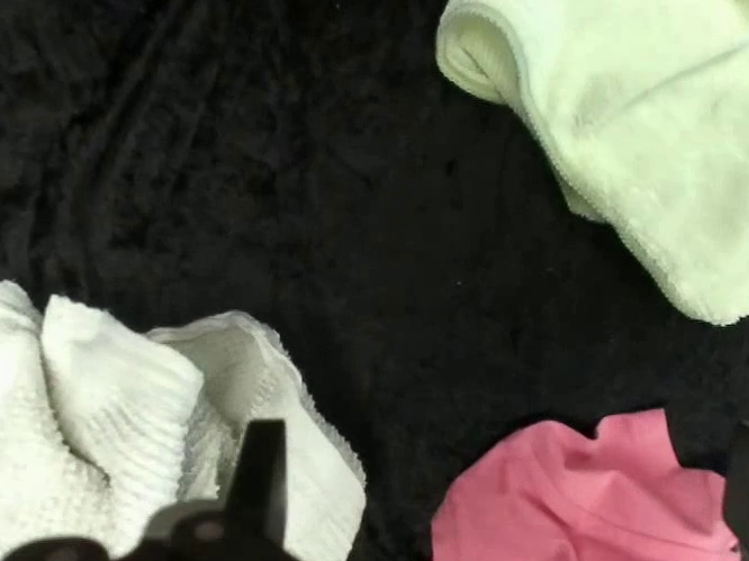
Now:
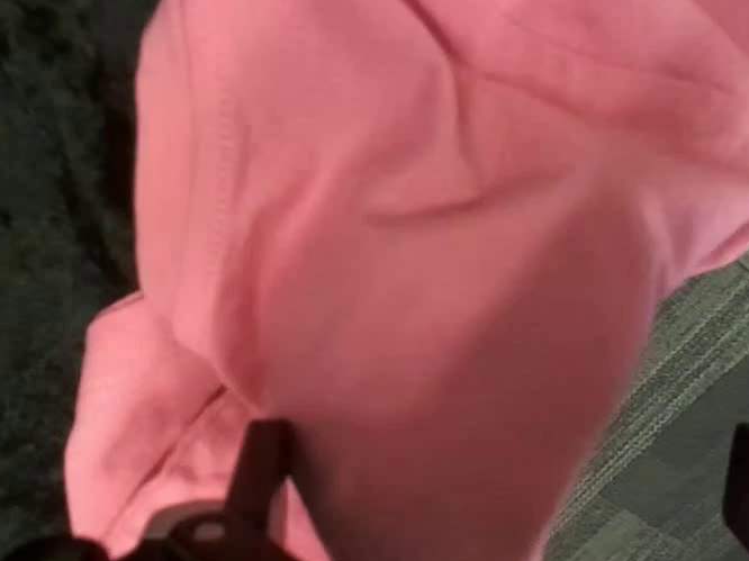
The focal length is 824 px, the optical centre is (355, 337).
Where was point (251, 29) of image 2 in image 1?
[484, 520]
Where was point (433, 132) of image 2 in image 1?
[566, 558]
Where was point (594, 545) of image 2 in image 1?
out of view
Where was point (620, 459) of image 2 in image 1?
out of view
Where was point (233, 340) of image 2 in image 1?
out of view
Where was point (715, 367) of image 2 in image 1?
out of view
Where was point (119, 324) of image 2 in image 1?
out of view
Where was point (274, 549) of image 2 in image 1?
on the gripper
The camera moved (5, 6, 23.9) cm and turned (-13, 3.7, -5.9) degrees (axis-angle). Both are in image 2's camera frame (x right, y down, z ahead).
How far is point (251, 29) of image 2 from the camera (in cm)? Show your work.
Match in image 1: (484, 520)
Lens distortion: small
Without the rotation = (484, 520) rotated by (13, -3.7, 5.9) degrees = (418, 339)
Disparity in y = 339 - 29 = 310 px
Pixels from centre = 339 - 337 = 2 px
Depth = (focal length * move down - pixels from centre * move ahead) / disparity = (824 * 6 - 2 * 23.9) / 310 = (4944 - 47.8) / 310 = 4896.2 / 310 = 15.8 cm
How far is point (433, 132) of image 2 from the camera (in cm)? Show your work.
Match in image 1: (566, 558)
Lens distortion: small
Without the rotation = (566, 558) rotated by (13, -3.7, 5.9) degrees = (490, 381)
Disparity in y = 381 - 132 = 249 px
Pixels from centre = 381 - 337 = 44 px
Depth = (focal length * move down - pixels from centre * move ahead) / disparity = (824 * 6 - 44 * 23.9) / 249 = (4944 - 1051.6) / 249 = 3892.4 / 249 = 15.6 cm
